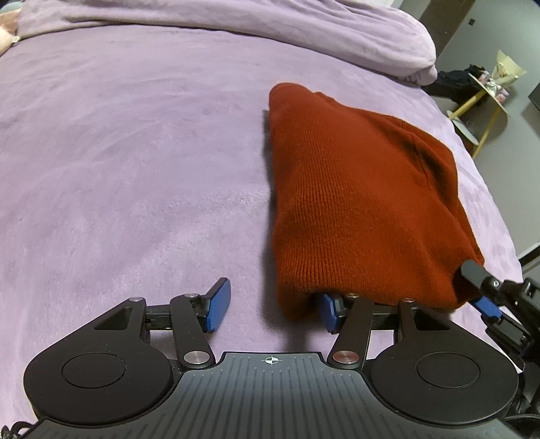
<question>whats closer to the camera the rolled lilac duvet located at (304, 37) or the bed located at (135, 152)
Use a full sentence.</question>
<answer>Of the rolled lilac duvet located at (304, 37) and the bed located at (135, 152), the one in front from the camera's view is the bed.</answer>
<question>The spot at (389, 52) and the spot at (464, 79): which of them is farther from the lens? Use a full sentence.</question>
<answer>Of the spot at (389, 52) and the spot at (464, 79), the one sitting further away is the spot at (464, 79).</answer>
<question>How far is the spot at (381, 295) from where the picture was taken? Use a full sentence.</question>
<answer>The spot at (381, 295) appears at a camera distance of 12.4 centimetres.</answer>
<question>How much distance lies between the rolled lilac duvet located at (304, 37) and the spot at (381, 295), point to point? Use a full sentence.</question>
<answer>Measured point to point, the rolled lilac duvet located at (304, 37) and the spot at (381, 295) are 59.1 centimetres apart.</answer>
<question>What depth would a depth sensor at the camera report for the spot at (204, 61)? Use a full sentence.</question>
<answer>Along the camera's viewing axis, the spot at (204, 61) is 33.4 centimetres out.</answer>
